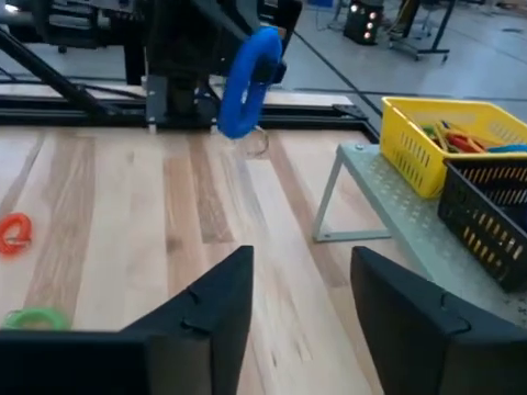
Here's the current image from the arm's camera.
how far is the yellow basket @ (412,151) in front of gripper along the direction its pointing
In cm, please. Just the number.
23.5

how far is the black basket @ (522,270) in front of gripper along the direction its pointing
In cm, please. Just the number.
10.7

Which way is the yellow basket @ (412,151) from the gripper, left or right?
right

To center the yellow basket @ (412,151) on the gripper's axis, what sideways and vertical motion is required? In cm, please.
right: 12.4 / down: 2.1

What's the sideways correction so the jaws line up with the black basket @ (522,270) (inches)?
right: 6.2

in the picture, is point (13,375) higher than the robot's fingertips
no

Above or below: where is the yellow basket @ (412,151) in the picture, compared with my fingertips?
above

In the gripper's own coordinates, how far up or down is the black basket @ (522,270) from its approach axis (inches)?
down: 2.8

